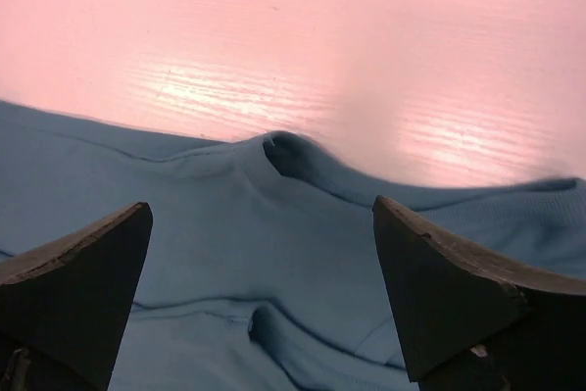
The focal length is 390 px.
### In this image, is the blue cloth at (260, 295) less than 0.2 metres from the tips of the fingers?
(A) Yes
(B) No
(A) Yes

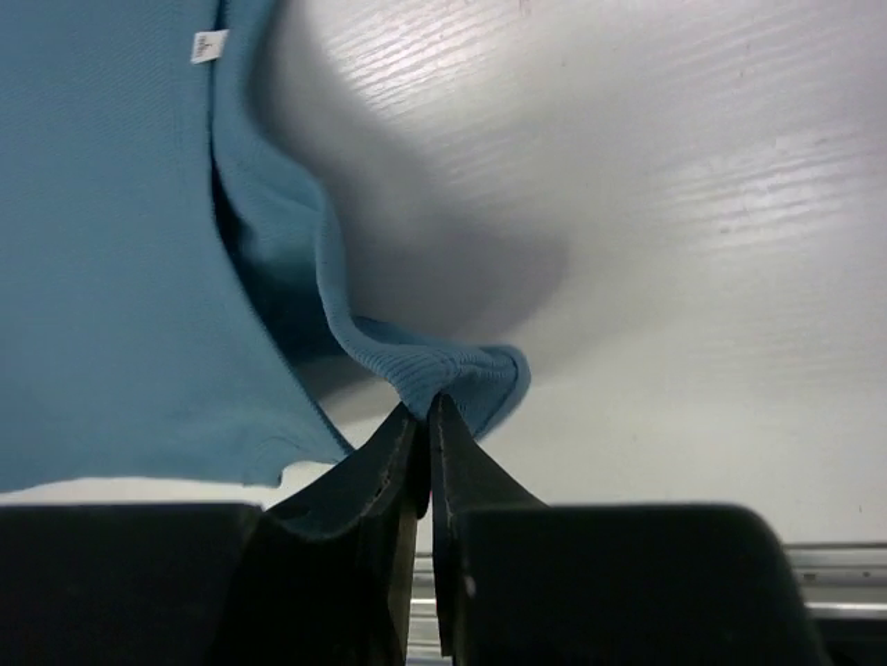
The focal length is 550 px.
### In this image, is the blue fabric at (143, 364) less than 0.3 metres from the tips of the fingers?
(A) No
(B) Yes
(B) Yes

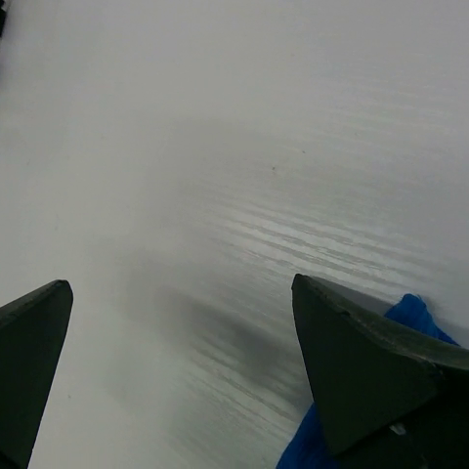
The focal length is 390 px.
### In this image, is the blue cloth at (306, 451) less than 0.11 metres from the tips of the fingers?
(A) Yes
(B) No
(A) Yes

